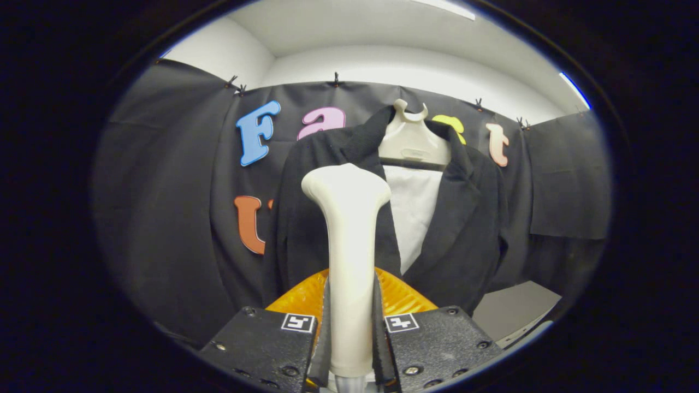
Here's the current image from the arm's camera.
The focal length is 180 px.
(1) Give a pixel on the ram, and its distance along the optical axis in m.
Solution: I can't find the ram in this picture.
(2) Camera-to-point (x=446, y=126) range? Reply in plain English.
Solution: About 0.252 metres from the camera.
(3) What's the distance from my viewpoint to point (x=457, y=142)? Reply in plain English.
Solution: 0.231 metres.
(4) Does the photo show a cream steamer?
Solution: yes
